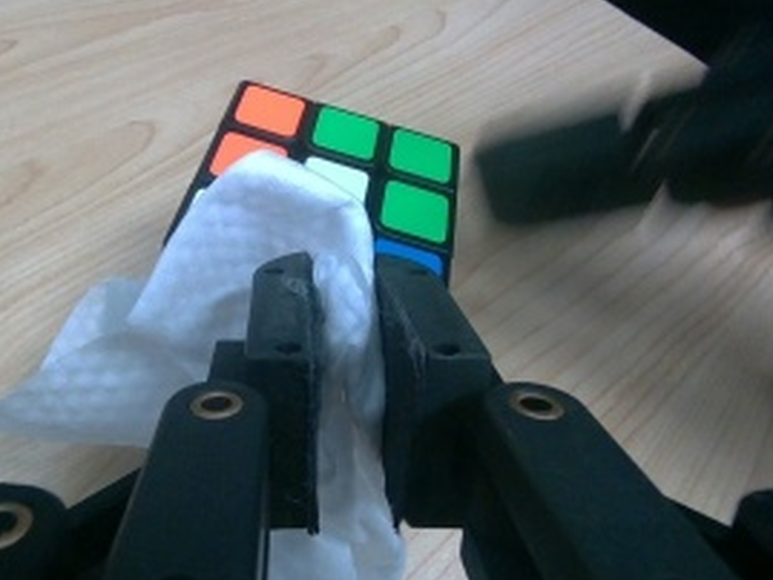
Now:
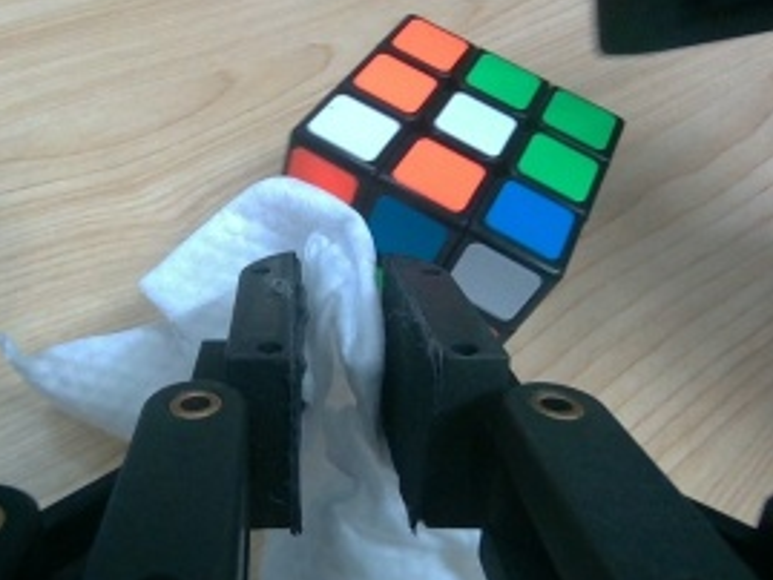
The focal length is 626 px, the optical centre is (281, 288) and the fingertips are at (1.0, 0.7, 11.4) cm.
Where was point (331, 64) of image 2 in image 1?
[153, 143]
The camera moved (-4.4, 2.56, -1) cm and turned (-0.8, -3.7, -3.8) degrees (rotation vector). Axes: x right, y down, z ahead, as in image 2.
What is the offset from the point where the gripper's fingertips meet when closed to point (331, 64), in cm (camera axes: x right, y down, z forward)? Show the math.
In image 1: (153, 143)
Lens distortion: small
With the camera's turn undone = (153, 143) rotated by (0.8, 3.7, 3.8) degrees = (204, 129)
Disparity in x = 204 - 331 = -127 px
Pixels from centre = 204 - 281 = -77 px
Depth = (focal length × move right - pixels from centre × move ahead) / disparity = (626 × (-4.4) - (-77) × (-1)) / (-127) = (-2754.4 - 77) / (-127) = -2831.4 / (-127) = 22.3 cm
Right of the camera = (x - centre x) × depth / focal length = (331 - 281) × 22.3 / 626 = 1.8 cm
Down from the camera = (y - centre y) × depth / focal length = (64 - 288) × 22.3 / 626 = -8.0 cm
From the fingertips = (right, down, depth) - fingertips = (1.8, -8.0, 22.3) - (1.0, 0.7, 11.4) = (0.8, -8.7, 10.9) cm
Between the fingers? no
